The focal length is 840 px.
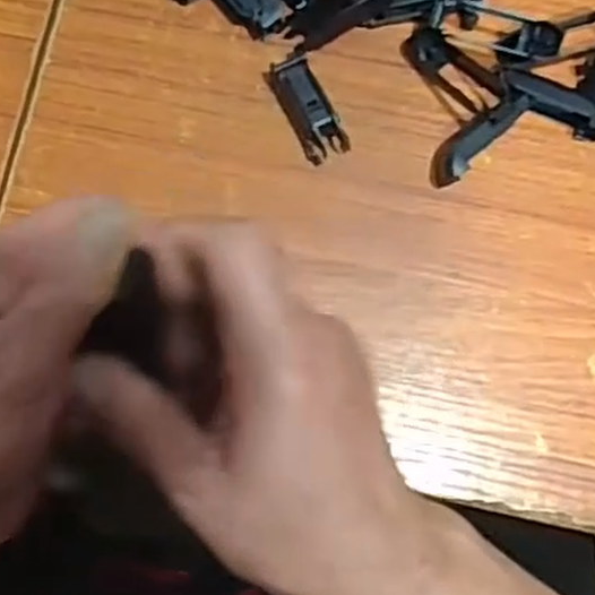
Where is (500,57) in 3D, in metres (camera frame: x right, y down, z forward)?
(0.092, -0.110, 0.383)

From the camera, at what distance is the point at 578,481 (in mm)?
361

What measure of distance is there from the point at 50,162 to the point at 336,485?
0.195m

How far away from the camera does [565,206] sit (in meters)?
0.379

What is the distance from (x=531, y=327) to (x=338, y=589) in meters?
0.157

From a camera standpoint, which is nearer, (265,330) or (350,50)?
(265,330)

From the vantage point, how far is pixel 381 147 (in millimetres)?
375

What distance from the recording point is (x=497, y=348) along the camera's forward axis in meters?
0.368

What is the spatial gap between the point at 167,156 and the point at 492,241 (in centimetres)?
14.7

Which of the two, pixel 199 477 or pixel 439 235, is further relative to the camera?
pixel 439 235

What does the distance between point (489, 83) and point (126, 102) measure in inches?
6.37

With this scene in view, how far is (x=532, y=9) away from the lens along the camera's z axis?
394 mm

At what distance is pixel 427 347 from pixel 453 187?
72mm

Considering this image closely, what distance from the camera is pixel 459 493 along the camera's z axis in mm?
360

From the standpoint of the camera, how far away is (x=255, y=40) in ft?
1.237

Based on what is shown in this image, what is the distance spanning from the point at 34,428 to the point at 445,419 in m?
0.177

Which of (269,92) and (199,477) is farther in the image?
(269,92)

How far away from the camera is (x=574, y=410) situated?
14.36 inches

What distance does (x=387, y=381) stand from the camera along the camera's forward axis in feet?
1.182

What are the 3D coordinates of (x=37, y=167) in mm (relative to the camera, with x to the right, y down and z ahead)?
(-115, -57, 359)

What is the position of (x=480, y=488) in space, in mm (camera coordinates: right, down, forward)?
(72, 75, 359)
